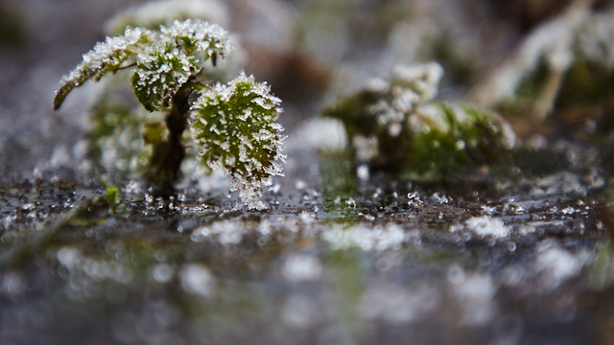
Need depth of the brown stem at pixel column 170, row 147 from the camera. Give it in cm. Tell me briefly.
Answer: It's about 7.0 cm away.
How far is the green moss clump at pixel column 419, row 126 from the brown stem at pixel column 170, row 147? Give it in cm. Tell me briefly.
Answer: ~3.6 cm
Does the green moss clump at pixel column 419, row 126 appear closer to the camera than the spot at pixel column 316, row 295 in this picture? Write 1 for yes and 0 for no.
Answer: 0
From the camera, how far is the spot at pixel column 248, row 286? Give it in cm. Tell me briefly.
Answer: Looks like 5.1 cm.
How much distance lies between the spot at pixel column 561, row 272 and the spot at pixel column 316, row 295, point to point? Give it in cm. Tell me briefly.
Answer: Straight line: 2.3 cm.
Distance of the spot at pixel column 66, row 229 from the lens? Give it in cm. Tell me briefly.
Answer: Roughly 5.7 cm from the viewpoint.
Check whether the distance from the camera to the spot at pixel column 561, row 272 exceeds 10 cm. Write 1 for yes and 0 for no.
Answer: 0
